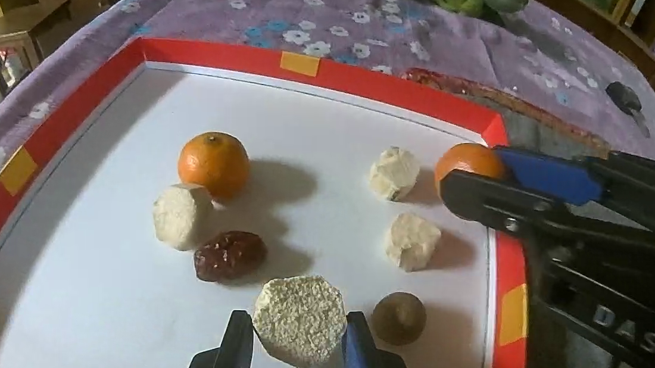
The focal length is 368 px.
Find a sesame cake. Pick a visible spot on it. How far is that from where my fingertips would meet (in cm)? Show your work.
Where the fingertips would meet: pixel (295, 332), depth ≈ 13.1 cm
Sesame cake: pixel (299, 327), depth ≈ 11.2 cm
Forward = object depth - fingertip depth = 11.2 - 13.1 = -1.9 cm
Right of the fingertips ≈ 0.1 cm
Down from the fingertips ≈ -0.6 cm
Total distance = sqrt(forward^2 + right^2 + down^2) = sqrt((-1.9)^2 + 0.1^2 + (-0.6)^2) = 2.0 cm
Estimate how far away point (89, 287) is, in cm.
15.0
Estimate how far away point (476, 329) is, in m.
0.151
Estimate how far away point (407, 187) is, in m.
0.177
